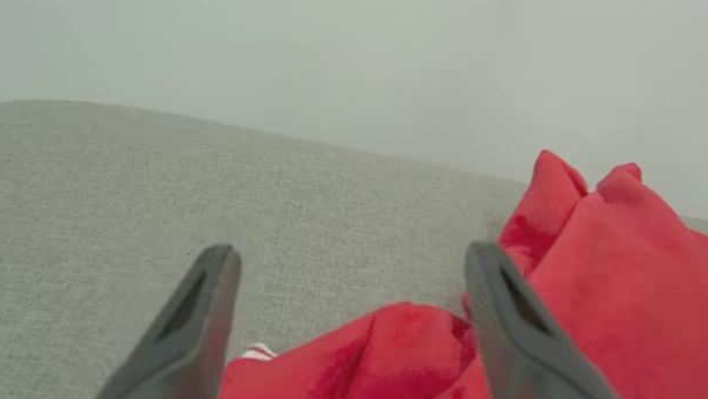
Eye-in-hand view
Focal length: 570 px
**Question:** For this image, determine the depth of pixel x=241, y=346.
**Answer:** 22.7cm.

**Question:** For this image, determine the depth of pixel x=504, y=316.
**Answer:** 8.5cm.

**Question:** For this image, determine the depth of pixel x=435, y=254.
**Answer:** 30.7cm.

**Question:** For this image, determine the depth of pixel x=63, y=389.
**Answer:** 20.1cm.

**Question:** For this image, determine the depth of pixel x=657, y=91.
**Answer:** 65.5cm.

